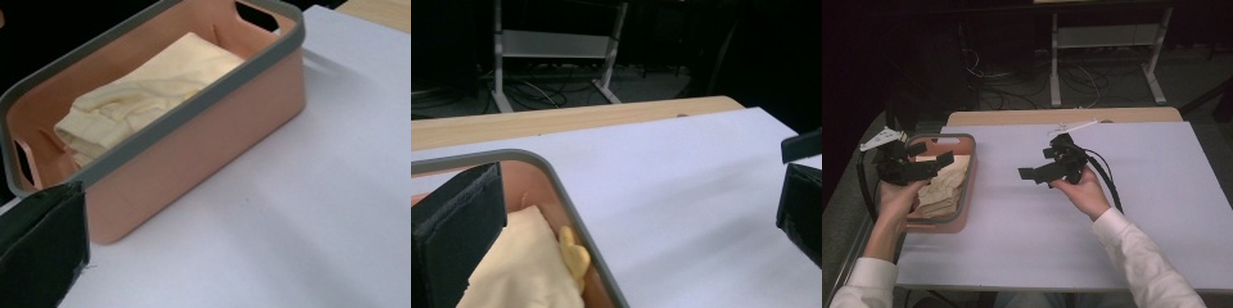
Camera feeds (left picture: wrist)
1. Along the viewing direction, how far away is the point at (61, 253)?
~0.07 m
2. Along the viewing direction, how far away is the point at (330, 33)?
~0.42 m
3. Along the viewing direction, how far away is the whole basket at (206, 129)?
~0.29 m
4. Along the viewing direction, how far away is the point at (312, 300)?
~0.22 m
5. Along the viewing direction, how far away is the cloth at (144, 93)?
~0.34 m
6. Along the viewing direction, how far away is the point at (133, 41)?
~0.41 m
